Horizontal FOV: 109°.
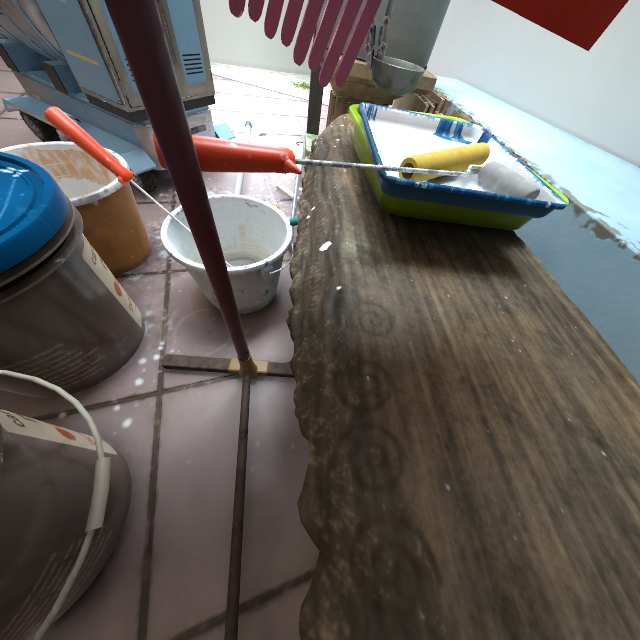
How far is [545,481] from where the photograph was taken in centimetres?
22.7

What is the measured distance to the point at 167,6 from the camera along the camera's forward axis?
69.4cm

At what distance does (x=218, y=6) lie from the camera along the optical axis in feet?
6.59

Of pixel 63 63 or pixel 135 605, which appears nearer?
pixel 135 605

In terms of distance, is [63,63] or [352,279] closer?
[352,279]

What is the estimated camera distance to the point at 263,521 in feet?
1.42

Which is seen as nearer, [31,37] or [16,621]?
[16,621]

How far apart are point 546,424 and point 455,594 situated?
0.20 m

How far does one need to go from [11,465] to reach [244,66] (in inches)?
138.11

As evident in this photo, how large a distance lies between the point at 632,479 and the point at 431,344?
23.7cm

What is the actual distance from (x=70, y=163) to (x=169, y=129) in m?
0.83

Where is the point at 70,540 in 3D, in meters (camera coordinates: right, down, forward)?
(-0.321, 0.284, 0.291)

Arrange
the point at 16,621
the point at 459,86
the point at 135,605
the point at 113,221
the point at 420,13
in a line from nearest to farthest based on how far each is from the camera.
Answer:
the point at 16,621 → the point at 135,605 → the point at 113,221 → the point at 420,13 → the point at 459,86

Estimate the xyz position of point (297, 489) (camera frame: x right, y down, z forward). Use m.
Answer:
(-0.046, 0.350, 0.468)

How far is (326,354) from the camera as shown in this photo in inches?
11.76

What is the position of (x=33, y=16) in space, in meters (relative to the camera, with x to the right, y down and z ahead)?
(-0.820, -0.869, 0.649)

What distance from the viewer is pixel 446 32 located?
4.096 feet

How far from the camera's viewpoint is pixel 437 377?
0.902ft

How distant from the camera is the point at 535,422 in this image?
261 millimetres

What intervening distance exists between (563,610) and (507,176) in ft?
1.68

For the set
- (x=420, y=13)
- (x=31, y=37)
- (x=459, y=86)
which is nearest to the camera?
(x=420, y=13)

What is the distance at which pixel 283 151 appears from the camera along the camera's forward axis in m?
0.25

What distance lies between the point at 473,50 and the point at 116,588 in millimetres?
2232
